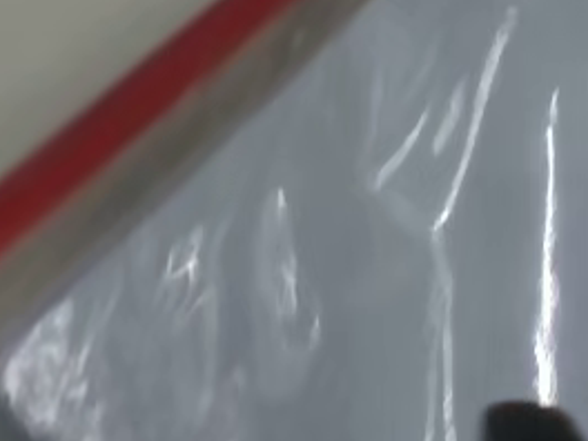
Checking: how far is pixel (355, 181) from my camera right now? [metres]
0.243m.

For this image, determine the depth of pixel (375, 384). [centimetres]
23.1cm.

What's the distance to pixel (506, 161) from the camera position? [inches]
10.0in.

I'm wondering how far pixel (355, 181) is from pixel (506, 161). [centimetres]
3.1cm.

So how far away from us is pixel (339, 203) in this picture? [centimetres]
24.1cm.

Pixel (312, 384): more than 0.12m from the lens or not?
Yes.

